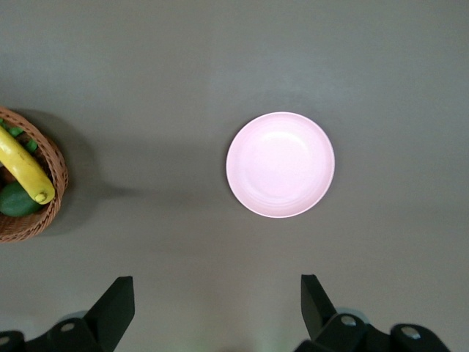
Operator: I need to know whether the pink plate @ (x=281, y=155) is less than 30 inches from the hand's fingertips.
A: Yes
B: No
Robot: A
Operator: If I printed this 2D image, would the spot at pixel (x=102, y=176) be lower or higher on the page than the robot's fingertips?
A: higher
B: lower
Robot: A
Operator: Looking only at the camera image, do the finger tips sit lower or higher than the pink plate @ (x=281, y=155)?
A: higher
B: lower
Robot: B
